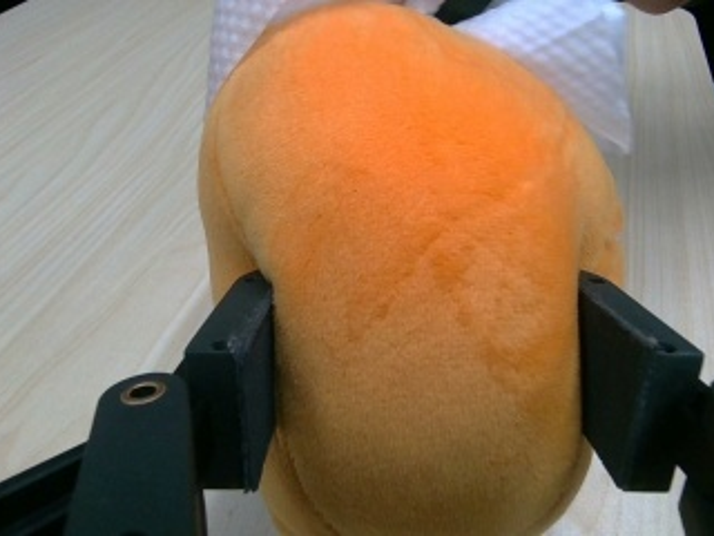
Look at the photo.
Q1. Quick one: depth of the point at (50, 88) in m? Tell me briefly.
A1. 0.355m, roughly.

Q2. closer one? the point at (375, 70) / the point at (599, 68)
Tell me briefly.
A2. The point at (375, 70) is the nearer one.

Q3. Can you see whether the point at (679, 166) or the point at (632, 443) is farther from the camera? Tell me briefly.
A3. The point at (679, 166) lies farther out.

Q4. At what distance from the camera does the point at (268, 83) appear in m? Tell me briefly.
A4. Somewhere near 0.086m.

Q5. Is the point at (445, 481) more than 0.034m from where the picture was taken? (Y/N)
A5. Y.

